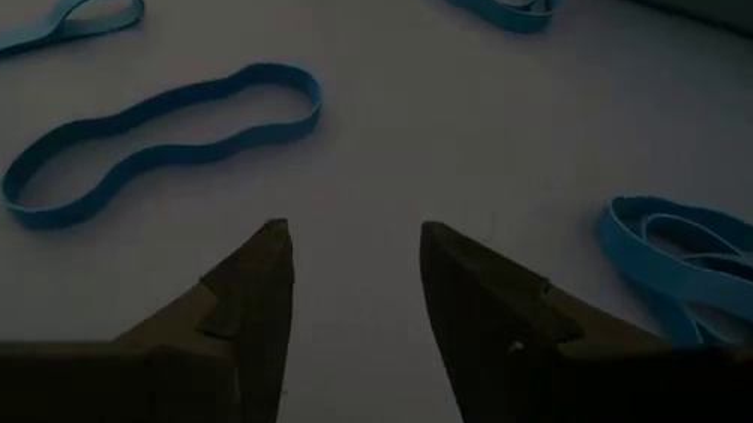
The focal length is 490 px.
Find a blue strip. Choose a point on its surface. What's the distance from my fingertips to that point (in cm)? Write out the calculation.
Where the fingertips would meet: pixel (360, 247), depth: about 11.0 cm
Blue strip: pixel (260, 74), depth: about 26.8 cm
Forward = object depth - fingertip depth = 26.8 - 11.0 = 15.8 cm
Right of the fingertips: about -4.1 cm
Down from the fingertips: about -6.7 cm
Straight-line distance = sqrt(forward^2 + right^2 + down^2) = sqrt(15.8^2 + (-4.1)^2 + (-6.7)^2) = 17.6 cm
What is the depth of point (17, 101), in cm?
24.6
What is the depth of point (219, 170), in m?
0.232
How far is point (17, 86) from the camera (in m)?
0.251
